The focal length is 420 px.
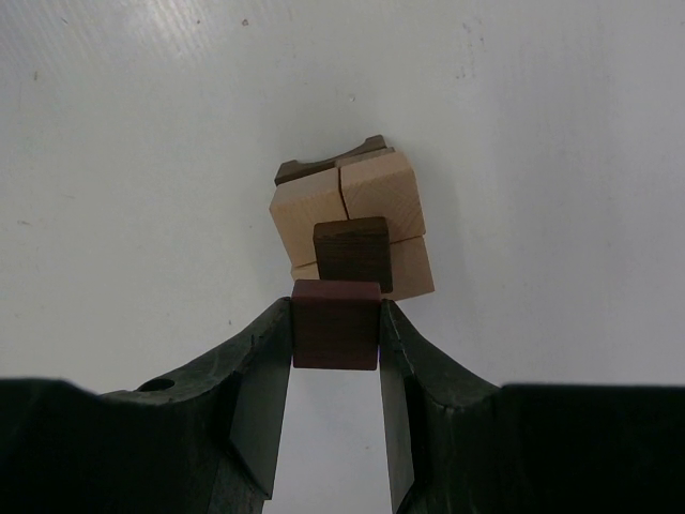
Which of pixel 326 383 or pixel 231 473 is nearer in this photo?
pixel 231 473

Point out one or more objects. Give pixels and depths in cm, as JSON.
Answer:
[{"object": "dark reddish-brown block", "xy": [336, 323], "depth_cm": 14.2}, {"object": "dark brown cube", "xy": [352, 253], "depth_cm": 17.1}]

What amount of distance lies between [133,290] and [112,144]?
0.10 meters

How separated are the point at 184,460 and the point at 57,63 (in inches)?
9.24

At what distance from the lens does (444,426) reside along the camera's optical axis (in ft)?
0.15

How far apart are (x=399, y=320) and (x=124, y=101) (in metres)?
0.20

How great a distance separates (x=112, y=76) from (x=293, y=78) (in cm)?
9.3

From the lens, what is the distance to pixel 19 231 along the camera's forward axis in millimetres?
254

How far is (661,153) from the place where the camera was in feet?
0.80

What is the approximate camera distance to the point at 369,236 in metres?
0.17

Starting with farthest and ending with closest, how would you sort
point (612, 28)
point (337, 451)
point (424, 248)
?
point (337, 451)
point (612, 28)
point (424, 248)

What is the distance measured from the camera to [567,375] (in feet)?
1.06

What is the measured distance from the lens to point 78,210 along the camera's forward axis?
9.79 inches

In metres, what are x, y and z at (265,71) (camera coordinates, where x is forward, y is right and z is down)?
(0.216, -0.044, -0.095)

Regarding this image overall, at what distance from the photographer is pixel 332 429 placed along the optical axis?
0.34 metres

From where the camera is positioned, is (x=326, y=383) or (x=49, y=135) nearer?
(x=49, y=135)

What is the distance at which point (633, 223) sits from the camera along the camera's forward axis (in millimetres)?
263

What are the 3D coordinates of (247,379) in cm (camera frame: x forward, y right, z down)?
(8.6, -2.1, 2.5)
